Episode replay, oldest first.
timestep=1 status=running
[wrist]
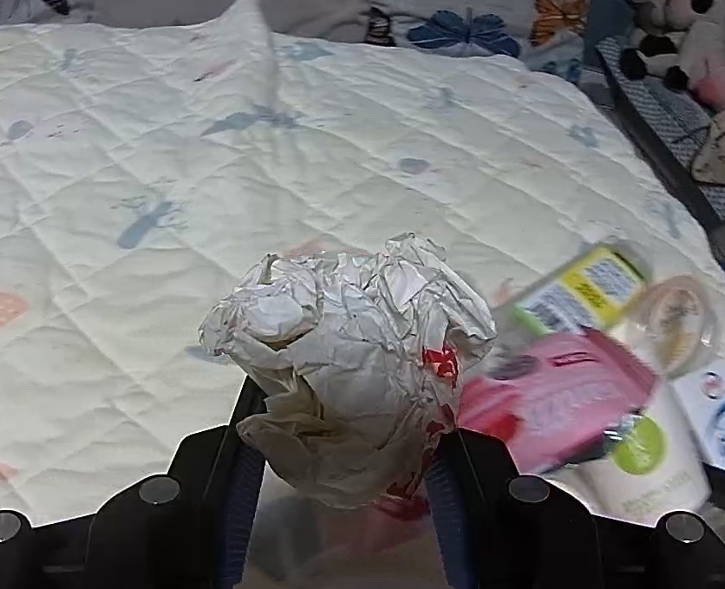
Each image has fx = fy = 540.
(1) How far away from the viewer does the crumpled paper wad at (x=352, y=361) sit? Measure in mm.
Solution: 95 mm
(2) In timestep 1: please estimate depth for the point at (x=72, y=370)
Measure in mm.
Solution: 229 mm
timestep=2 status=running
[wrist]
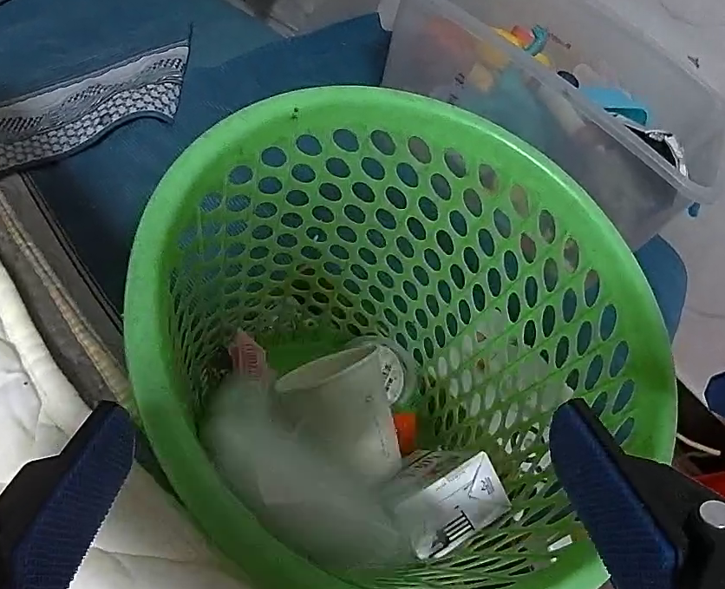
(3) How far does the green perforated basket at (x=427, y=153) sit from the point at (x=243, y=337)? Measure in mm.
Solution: 169 mm
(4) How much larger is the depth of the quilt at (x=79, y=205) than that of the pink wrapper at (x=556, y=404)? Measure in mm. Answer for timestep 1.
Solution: 115 mm
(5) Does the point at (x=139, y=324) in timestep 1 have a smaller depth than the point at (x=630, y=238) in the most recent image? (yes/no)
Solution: yes
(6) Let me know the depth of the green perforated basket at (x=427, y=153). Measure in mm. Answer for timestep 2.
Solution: 310 mm
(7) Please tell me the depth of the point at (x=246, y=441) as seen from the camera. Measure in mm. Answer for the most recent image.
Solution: 313 mm
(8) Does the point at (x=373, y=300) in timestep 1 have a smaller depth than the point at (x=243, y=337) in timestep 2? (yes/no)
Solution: yes
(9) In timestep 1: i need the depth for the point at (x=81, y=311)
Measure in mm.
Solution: 250 mm
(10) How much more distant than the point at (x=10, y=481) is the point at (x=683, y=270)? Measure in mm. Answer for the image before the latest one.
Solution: 206 mm
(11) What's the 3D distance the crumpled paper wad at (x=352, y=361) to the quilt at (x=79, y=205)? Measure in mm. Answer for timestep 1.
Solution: 271 mm
